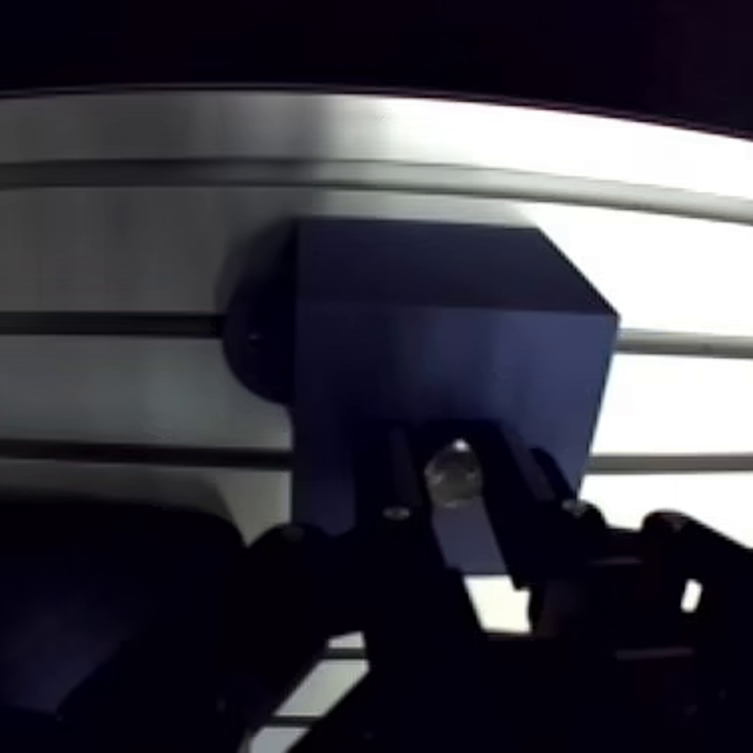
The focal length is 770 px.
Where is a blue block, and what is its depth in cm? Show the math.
Location: (453, 323)
Edge pixels: (293, 376), (605, 376)
Size in pixels = 605 − 293 = 312 px
Physical size ≈ 7.3 cm
Distance from the camera = focal length × physical size ÷ size in pixels = 770 × 7.3 ÷ 312 = 18.0 cm
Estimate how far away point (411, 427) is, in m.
0.175
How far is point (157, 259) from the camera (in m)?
0.231
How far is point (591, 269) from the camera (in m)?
0.233
